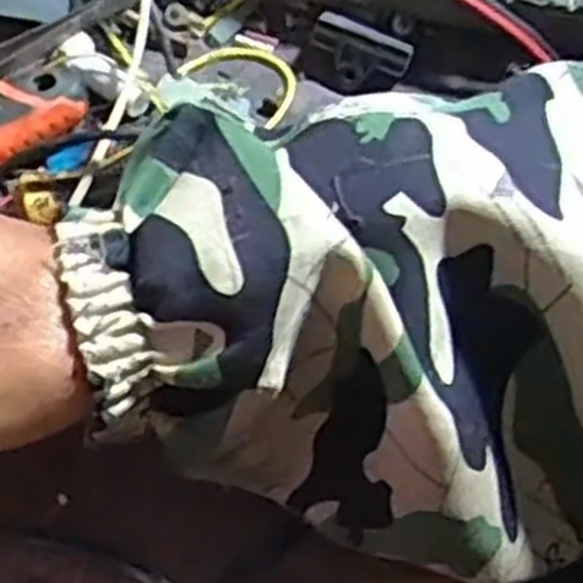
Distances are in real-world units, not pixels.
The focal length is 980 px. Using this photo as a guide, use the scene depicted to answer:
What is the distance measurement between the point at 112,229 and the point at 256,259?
0.142 ft

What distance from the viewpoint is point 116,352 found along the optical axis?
0.774ft

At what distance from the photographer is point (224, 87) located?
37.0 centimetres

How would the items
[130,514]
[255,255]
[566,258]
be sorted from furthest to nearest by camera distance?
[130,514] → [566,258] → [255,255]

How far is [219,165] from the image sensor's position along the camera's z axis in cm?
24.4

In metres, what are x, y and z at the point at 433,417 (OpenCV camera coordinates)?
(0.036, 0.032, 0.250)

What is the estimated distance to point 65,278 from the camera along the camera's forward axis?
238mm

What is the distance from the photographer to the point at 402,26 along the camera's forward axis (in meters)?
0.378

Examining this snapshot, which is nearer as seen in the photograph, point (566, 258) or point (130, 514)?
point (566, 258)

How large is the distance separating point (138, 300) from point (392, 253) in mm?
65

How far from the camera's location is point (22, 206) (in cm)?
32.9

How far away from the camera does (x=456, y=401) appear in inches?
10.92

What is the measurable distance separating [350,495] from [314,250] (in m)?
0.087

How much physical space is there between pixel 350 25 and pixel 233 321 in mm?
174

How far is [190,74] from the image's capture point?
14.79 inches

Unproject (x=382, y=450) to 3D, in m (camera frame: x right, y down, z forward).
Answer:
(0.024, 0.043, 0.264)

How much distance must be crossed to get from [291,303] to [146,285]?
0.035 meters

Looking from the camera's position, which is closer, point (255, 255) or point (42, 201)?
point (255, 255)

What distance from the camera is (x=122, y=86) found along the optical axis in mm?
359

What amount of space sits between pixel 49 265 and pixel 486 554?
15.6 cm

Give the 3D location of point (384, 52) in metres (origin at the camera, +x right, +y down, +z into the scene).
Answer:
(0.033, -0.087, 0.368)

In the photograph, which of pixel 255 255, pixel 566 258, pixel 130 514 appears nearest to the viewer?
pixel 255 255
